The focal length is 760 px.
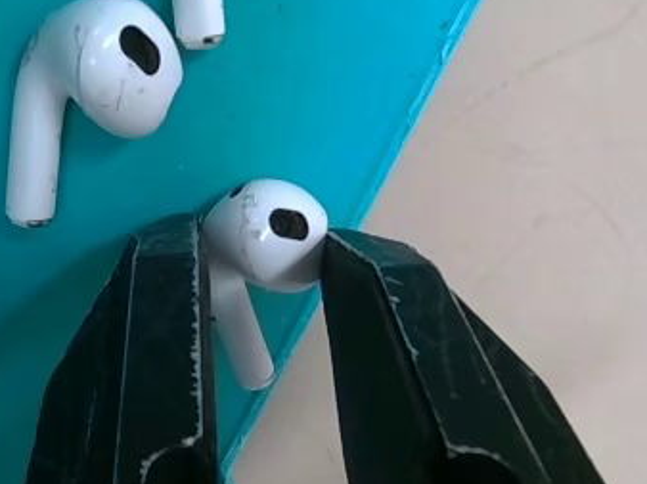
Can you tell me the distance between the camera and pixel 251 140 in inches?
4.18

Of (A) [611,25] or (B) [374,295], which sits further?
(A) [611,25]

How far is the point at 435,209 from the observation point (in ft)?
0.396

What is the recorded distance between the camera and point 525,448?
0.067 meters

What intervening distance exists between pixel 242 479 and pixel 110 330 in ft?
0.177

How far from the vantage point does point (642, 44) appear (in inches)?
4.96

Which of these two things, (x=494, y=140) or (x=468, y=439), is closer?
(x=468, y=439)

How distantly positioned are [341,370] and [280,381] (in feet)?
0.093

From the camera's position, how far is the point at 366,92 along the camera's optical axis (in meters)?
0.112

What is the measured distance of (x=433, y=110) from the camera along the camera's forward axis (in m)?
0.112

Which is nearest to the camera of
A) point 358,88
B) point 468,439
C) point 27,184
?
point 468,439

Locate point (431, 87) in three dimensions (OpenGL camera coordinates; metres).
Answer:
(0.016, 0.023, -0.115)

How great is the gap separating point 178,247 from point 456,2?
0.194 feet

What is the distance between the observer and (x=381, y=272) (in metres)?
0.082

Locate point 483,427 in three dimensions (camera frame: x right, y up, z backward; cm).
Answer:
(1.3, -1.5, -6.7)

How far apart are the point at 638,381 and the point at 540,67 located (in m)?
0.066

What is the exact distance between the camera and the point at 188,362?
6.7cm

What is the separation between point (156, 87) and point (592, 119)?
75 mm

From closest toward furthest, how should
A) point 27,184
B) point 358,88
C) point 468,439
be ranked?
point 468,439
point 27,184
point 358,88

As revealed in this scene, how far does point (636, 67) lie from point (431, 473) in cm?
8.8

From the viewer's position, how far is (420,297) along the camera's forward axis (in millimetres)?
80

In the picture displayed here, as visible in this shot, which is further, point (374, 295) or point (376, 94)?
point (376, 94)

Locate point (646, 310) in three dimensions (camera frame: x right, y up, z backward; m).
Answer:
(0.058, -0.012, -0.146)
